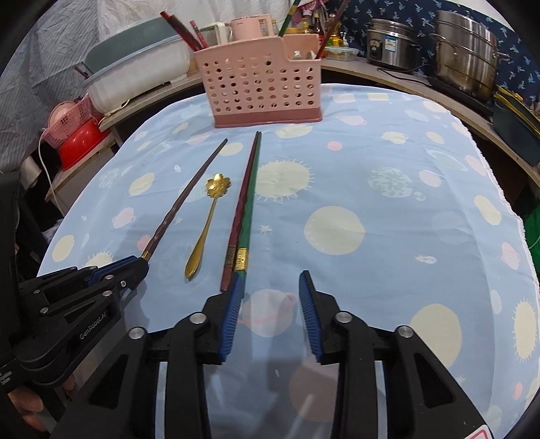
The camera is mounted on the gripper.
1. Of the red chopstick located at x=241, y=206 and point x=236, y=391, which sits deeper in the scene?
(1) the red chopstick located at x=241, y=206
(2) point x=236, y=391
(1)
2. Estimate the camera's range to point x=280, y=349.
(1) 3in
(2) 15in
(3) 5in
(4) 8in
(3)
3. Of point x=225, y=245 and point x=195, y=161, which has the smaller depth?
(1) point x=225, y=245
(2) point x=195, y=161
(1)
